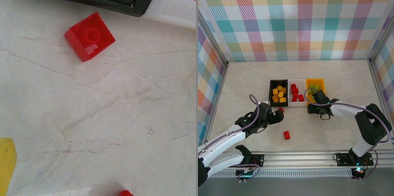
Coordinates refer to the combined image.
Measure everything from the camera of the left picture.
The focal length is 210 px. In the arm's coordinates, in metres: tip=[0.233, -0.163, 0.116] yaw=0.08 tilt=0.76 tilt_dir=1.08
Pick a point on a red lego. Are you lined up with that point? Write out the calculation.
Red lego: pixel (90, 36)
Where the gripper would land, going straight down: (54, 127)
Gap right in the picture ~ 0.024 m
Gap up in the picture ~ 0.078 m
Picture right, in the arm's axes = (cos(yaw), sin(yaw)) = (cos(0.08), sin(0.08)) = (0.997, 0.080)
Picture up, in the arm's axes = (-sin(yaw), cos(yaw)) = (-0.080, 0.997)
Move = gap right * picture right + gap up * picture up = 0.024 * (0.997, 0.080) + 0.078 * (-0.080, 0.997) = (0.018, 0.080) m
Target = tip + move = (0.233, -0.163) + (0.018, 0.080) = (0.251, -0.083) m
Length of the move = sqrt(0.018**2 + 0.080**2) = 0.082 m
Lined up (within 0.02 m)? 0.082 >= 0.02, so no
